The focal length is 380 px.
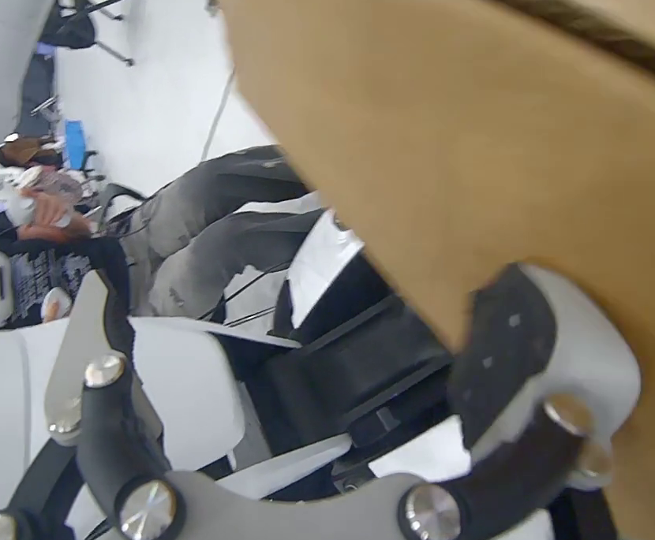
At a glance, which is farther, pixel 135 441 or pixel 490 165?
pixel 490 165

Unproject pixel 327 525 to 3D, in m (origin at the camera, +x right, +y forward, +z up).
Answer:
(0.000, 0.056, -0.038)

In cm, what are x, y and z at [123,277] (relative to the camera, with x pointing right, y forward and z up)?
(-52.8, 94.2, -2.2)

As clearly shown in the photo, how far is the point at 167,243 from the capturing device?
2.963 ft

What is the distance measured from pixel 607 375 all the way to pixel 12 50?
0.495 meters

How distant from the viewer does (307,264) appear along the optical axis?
835 millimetres

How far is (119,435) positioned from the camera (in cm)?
6.8

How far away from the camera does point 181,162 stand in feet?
7.052

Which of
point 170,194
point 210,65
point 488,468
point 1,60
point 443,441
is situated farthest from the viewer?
point 210,65

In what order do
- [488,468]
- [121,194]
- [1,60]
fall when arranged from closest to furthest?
[488,468], [1,60], [121,194]

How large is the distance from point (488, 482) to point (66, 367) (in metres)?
0.092

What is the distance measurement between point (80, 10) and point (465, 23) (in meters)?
3.323

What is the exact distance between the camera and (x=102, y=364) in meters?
0.081

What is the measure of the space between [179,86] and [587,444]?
8.097 ft

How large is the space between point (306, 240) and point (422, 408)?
1.371ft

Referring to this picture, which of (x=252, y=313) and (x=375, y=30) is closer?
(x=375, y=30)

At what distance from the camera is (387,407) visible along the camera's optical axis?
2.300ft

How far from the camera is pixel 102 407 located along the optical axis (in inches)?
2.87

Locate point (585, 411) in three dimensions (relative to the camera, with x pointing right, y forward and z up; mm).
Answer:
(49, 71, -27)

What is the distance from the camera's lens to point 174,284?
0.858 m

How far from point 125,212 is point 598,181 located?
113.3 cm

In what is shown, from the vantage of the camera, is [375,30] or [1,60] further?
[1,60]

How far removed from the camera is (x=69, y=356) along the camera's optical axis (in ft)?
0.285
